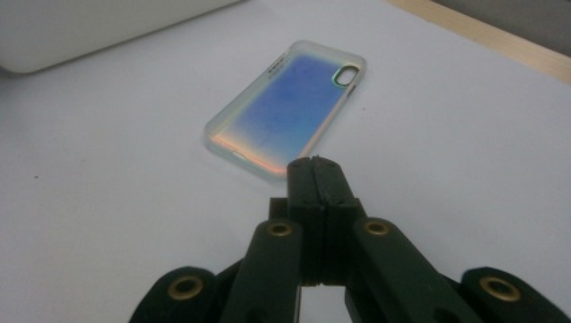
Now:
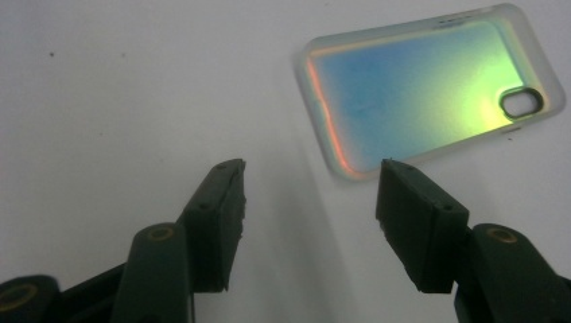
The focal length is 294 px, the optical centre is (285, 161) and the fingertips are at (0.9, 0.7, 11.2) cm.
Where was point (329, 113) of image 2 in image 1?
[245, 153]
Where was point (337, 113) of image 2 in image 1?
[250, 151]
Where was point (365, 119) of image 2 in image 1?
[270, 142]
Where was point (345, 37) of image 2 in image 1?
[227, 112]
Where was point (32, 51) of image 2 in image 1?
[23, 179]
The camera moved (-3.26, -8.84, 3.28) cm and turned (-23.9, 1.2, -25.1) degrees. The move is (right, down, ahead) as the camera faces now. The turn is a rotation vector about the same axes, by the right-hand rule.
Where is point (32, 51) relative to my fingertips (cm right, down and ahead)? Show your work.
Same point in image 1: (23, 179)
Lens distortion: small
Without the rotation = (23, 179) rotated by (23.9, -1.2, 25.1) degrees = (18, -87)
Parallax in y = -87 - 51 = -138 px
Pixels from centre = -87 - 161 = -248 px
Depth = (focal length * move down - pixels from centre * move ahead) / parallax = (294 * (-8.84) - (-248) * 3.28) / (-138) = (-2598.96 - (-813.44)) / (-138) = -1785.52 / (-138) = 12.9 cm
Right of the camera = (x - centre x) * depth / focal length = (32 - 285) * 12.9 / 294 = -11.1 cm
Down from the camera = (y - centre y) * depth / focal length = (51 - 161) * 12.9 / 294 = -4.8 cm
From the fingertips = (right, down, depth) - fingertips = (-11.1, -4.8, 12.9) - (0.9, 0.7, 11.2) = (-12.0, -5.5, 1.7) cm
Between the fingers? no
